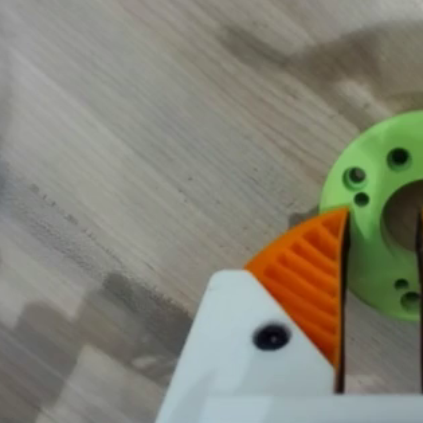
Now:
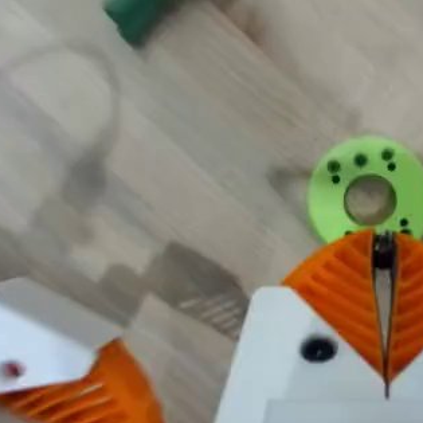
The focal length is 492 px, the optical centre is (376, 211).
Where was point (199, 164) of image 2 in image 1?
[144, 158]
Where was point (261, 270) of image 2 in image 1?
hidden
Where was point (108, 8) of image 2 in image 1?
out of view
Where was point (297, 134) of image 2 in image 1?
[301, 111]
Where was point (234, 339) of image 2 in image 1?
hidden
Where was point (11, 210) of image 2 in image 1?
out of view
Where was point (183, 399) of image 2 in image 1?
out of view
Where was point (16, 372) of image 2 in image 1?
out of view
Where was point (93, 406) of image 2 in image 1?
out of view
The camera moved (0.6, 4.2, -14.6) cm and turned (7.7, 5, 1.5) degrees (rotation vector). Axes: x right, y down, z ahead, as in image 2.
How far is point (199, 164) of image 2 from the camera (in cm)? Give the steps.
Match in image 1: (144, 158)
Lens distortion: small
With the camera's turn undone = (144, 158) rotated by (-7.7, -5, -1.5) degrees = (90, 230)
Shift in x = 90 - 199 = -109 px
Pixels from centre = 90 - 376 = -286 px
Depth = (focal length * move right - pixels from centre * move ahead) / shift = (492 * 0.6 - (-286) * (-14.6)) / (-109) = (295.2 - 4175.6) / (-109) = -3880.4 / (-109) = 35.6 cm
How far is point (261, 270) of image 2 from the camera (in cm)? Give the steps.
Match in image 1: hidden, so can't triangulate
Estimated depth ~ 36.8 cm
